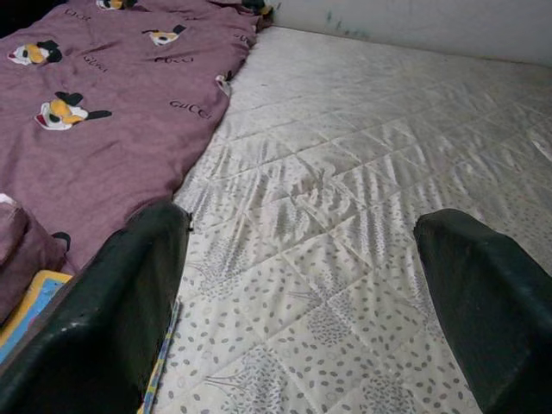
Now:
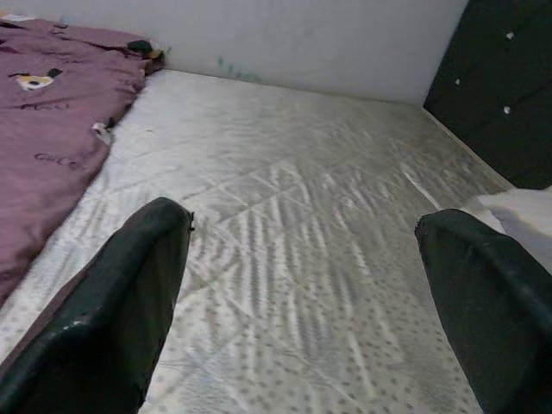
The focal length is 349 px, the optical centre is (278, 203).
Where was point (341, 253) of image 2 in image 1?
hidden
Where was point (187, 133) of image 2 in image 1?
[299, 88]
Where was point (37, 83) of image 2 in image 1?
[165, 38]
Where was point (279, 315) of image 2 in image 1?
[397, 267]
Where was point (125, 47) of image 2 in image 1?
[239, 3]
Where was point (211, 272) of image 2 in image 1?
[329, 220]
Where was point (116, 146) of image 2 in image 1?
[234, 98]
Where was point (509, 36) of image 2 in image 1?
out of view
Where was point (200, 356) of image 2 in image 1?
[323, 293]
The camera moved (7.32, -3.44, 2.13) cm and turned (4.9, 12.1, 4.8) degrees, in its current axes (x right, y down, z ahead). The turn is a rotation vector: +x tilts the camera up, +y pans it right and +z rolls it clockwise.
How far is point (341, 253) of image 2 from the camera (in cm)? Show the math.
Same point in image 1: hidden, so can't triangulate
Depth ≈ 64.9 cm
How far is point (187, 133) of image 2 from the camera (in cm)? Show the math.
Same point in image 1: (299, 88)
Lens distortion: small
Without the rotation = (299, 88) rotated by (-4.9, -12.1, -4.8) degrees = (217, 121)
Parallax in x = 217 − 187 = 30 px
Pixels from centre = 217 − 278 = -61 px
Depth = (focal length × move right − pixels from centre × move ahead) / parallax = (349 × 7.32 − (-61) × 2.13) / 30 = (2554.68 − (-129.93)) / 30 = 2684.61 / 30 = 89.5 cm
